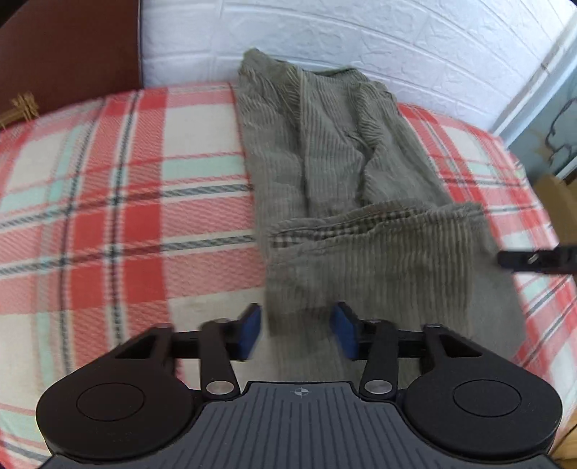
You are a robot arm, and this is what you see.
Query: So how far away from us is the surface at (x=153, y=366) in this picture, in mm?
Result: Close to 63 mm.
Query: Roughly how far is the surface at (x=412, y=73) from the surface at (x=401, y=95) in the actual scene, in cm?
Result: 5.1 cm
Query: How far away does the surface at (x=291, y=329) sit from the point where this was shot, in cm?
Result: Close to 16.0 cm.
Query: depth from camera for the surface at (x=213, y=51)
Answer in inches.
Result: I'd estimate 10.7 in.
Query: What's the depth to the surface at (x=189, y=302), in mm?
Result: About 179 mm.
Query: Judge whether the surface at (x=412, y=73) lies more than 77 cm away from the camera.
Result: No
